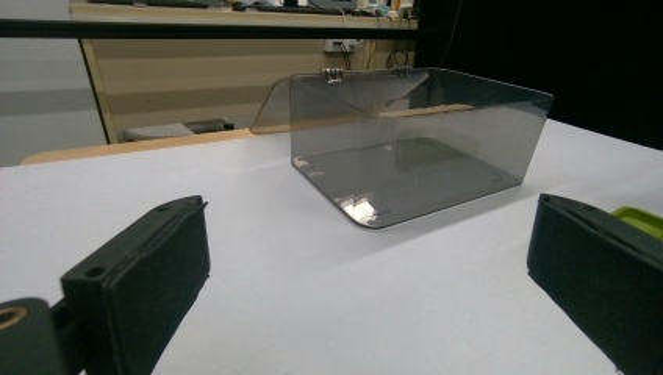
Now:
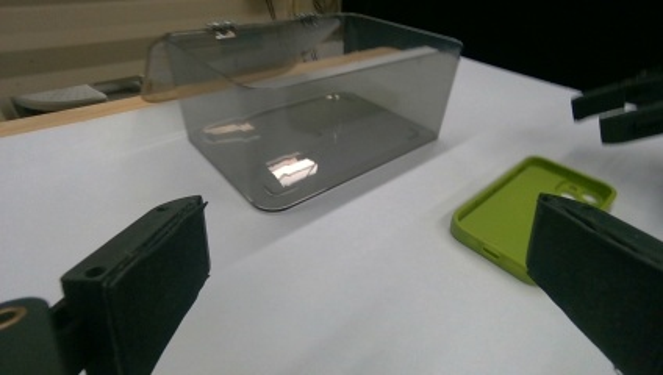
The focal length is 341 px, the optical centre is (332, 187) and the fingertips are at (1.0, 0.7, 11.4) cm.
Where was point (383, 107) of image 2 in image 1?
[466, 152]
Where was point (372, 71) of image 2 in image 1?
[458, 119]
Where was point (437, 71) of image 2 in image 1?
[524, 121]
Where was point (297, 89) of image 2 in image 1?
[391, 129]
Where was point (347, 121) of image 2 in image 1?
[432, 161]
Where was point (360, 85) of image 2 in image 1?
[443, 132]
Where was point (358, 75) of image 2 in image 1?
[443, 123]
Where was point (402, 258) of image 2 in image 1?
[493, 282]
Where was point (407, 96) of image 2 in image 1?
[491, 143]
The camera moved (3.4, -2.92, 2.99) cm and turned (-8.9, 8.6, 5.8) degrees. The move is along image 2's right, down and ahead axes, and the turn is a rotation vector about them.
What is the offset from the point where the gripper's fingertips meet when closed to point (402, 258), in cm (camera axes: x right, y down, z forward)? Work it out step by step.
In image 1: (493, 282)
Lens distortion: small
With the camera's turn undone = (493, 282) rotated by (8.9, -8.6, -5.8) degrees = (436, 210)
Shift in y = 210 - 258 = -48 px
Pixels from centre = 210 - 187 = 23 px
Depth = (focal length * move down - pixels from centre * move ahead) / shift = (341 * (-2.92) - 23 * 2.99) / (-48) = (-995.72 - 68.77) / (-48) = -1064.49 / (-48) = 22.2 cm
Right of the camera = (x - centre x) * depth / focal length = (402 - 332) * 22.2 / 341 = 4.6 cm
Down from the camera = (y - centre y) * depth / focal length = (258 - 187) * 22.2 / 341 = 4.6 cm
From the fingertips = (right, down, depth) - fingertips = (4.6, 4.6, 22.2) - (1.0, 0.7, 11.4) = (3.6, 3.9, 10.8) cm
Between the fingers? no
